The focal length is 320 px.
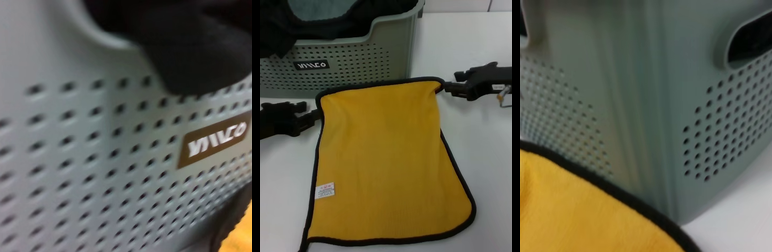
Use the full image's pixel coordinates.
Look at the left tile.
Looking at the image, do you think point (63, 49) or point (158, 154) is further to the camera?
point (158, 154)

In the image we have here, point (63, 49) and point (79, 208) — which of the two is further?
point (79, 208)

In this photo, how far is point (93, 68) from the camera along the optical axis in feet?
0.43

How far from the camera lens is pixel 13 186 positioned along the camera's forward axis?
0.14 m

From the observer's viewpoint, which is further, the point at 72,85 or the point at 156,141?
the point at 156,141

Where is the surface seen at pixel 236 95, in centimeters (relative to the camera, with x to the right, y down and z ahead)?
(6.7, -1.8, 19.7)

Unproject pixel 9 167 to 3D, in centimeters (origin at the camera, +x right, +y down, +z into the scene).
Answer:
(-4.6, 1.6, 13.0)

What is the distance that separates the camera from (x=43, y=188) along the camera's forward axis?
145mm

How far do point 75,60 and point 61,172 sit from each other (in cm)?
5.2

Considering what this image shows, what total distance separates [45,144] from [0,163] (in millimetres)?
18

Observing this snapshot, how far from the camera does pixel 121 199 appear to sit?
0.590 ft

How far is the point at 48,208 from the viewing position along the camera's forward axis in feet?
0.50

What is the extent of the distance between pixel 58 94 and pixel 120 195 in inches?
2.94

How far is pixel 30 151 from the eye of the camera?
13.2cm

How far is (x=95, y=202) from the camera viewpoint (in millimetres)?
168

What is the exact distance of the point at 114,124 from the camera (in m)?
0.15
